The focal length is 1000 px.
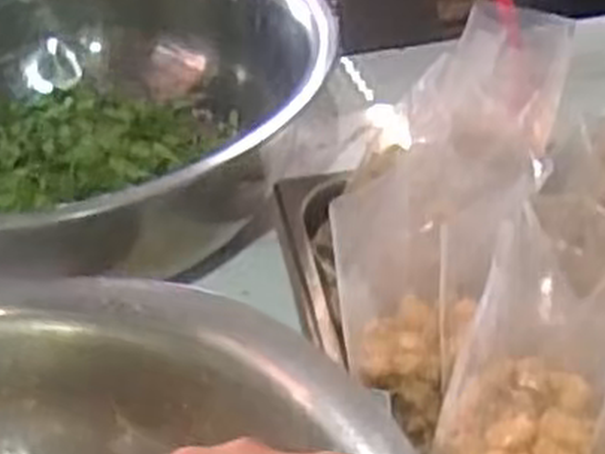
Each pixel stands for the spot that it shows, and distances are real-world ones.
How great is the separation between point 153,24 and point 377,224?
0.48 m

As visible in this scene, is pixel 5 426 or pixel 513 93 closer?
pixel 5 426

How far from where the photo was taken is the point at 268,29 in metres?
1.00

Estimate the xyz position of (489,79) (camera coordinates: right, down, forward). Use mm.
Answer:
(139, -111, 780)

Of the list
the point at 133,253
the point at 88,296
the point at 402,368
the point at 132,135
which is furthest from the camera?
the point at 132,135

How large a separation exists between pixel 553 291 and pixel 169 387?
252 millimetres

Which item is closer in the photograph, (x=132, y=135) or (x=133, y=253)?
(x=133, y=253)

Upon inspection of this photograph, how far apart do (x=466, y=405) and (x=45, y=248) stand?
43.5 cm

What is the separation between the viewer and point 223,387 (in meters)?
0.64

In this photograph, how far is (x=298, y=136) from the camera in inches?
44.54

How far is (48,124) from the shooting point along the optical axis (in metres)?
1.06

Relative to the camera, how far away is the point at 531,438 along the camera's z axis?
531 millimetres

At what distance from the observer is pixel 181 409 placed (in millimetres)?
671

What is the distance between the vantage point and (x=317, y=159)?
1.12 m

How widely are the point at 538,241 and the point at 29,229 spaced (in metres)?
0.43

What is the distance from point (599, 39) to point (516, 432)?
0.82 meters

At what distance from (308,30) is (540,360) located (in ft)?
1.66

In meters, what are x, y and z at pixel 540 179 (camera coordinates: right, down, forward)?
(0.146, -0.029, 0.645)

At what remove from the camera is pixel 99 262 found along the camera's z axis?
0.86 m

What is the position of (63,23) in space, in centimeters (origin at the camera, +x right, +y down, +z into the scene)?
(-25.1, -21.5, 103.5)

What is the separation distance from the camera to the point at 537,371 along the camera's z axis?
1.890 ft

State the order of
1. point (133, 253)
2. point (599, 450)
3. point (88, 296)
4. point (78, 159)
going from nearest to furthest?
point (599, 450), point (88, 296), point (133, 253), point (78, 159)

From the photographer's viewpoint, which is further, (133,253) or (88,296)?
(133,253)
